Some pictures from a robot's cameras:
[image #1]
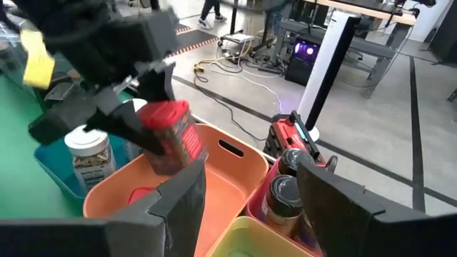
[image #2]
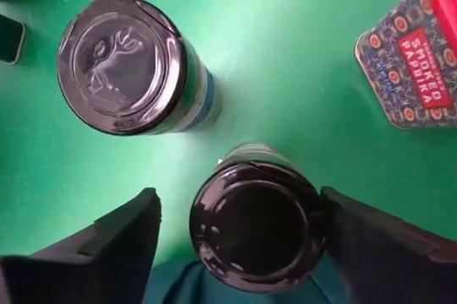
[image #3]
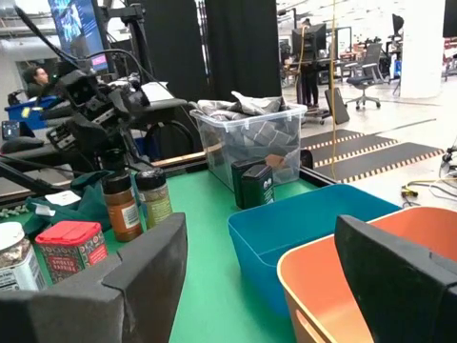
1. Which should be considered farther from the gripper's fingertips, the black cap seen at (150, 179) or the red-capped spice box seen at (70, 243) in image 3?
the black cap
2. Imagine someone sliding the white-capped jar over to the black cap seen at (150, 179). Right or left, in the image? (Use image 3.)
right
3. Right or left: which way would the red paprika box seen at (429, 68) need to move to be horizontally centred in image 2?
left
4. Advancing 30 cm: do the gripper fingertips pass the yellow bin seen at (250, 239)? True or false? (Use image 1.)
true
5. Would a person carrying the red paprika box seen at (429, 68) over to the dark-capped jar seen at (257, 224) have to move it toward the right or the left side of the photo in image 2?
left
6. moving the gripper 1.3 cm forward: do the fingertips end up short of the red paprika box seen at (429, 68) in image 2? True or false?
true
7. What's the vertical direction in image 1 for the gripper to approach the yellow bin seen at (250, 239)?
down
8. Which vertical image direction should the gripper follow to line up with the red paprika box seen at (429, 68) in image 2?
up
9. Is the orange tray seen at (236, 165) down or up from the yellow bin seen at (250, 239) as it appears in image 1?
up
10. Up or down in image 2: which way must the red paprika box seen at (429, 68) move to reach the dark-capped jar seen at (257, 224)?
down
